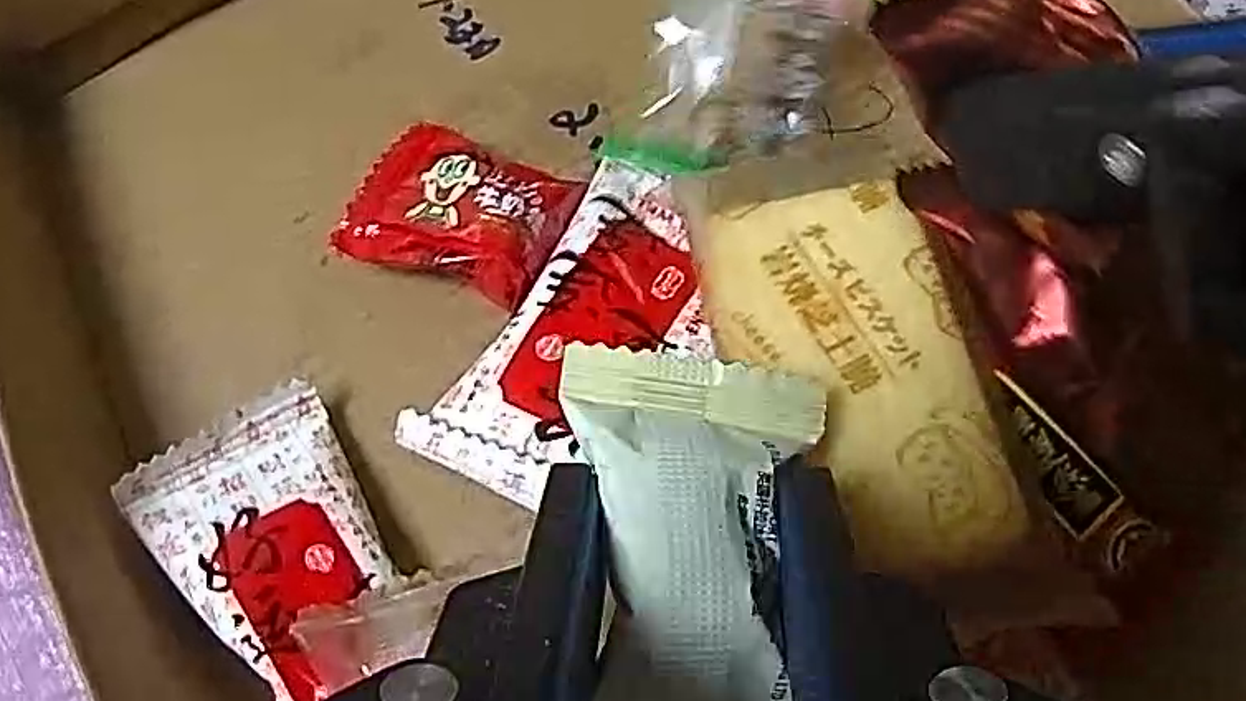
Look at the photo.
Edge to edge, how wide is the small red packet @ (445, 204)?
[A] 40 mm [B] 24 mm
B
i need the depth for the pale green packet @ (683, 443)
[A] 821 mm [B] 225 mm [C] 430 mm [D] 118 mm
D
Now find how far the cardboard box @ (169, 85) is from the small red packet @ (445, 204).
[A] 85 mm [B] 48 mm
A
